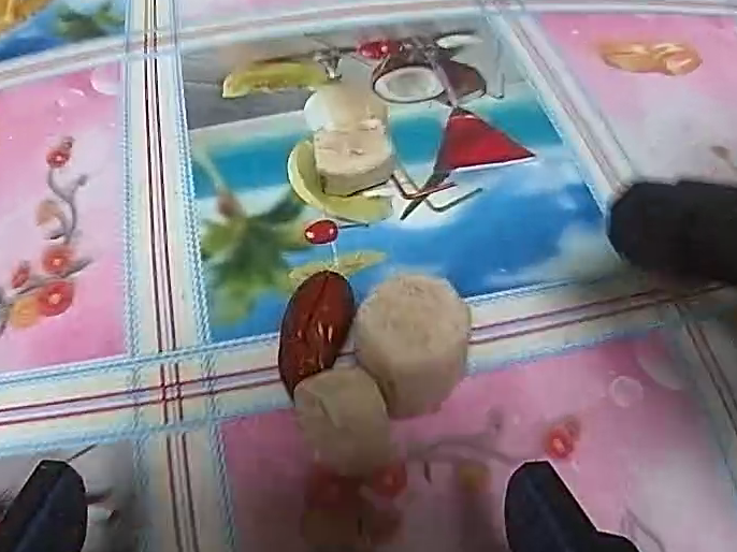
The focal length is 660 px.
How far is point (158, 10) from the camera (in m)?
0.258
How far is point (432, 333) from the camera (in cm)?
13.8
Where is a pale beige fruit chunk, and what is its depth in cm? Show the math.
Location: (414, 323)
Endpoints: (382, 283), (448, 393)
Apparent size = √((448 - 382)² + (393 - 283)²) = 128 px
Real size ≈ 2.8 cm
Depth = focal length × real size / apparent size = 660 × 2.8 / 128 = 14.4 cm
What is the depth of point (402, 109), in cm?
21.6
